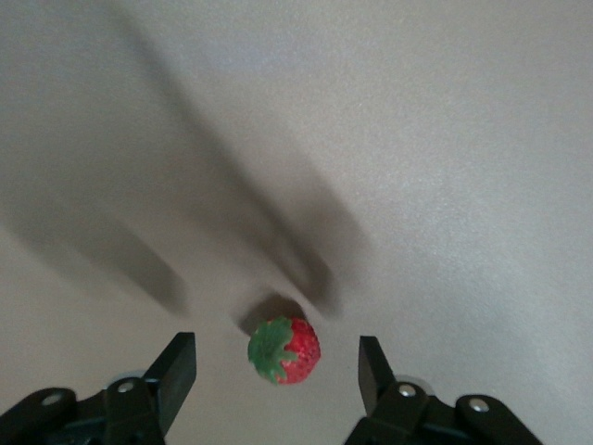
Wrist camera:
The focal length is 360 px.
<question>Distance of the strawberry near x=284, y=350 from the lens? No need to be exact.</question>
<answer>about 6 inches</answer>
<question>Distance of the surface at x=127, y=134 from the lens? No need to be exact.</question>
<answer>about 6 inches</answer>
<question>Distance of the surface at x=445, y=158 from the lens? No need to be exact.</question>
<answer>about 6 inches</answer>
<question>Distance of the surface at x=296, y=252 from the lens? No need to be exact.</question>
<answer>about 7 inches</answer>
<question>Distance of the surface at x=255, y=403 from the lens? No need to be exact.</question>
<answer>about 8 inches</answer>
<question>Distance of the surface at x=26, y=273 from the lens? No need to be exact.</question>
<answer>about 7 inches</answer>
